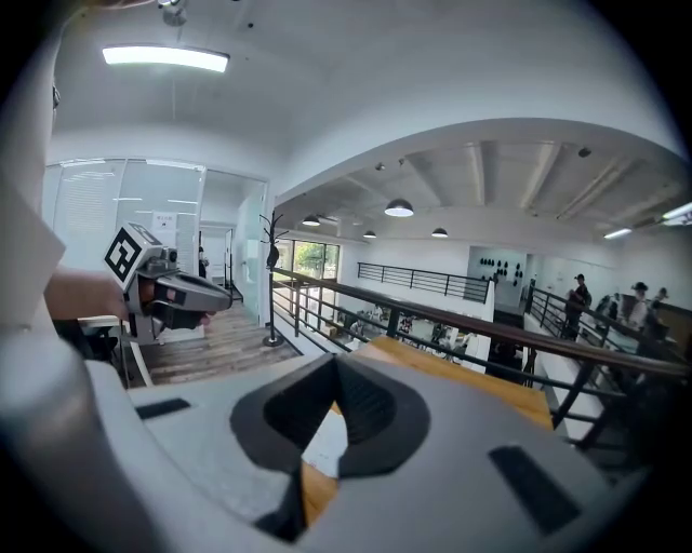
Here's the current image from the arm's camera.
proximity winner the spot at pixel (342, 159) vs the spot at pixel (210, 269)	The spot at pixel (342, 159)
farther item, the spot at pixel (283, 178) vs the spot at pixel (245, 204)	The spot at pixel (245, 204)
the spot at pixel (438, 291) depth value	5.86 m
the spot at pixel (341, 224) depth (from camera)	5.74 m
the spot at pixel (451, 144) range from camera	0.82 m
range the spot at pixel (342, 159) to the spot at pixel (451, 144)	0.93 m
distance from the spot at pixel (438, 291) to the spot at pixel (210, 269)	7.92 m
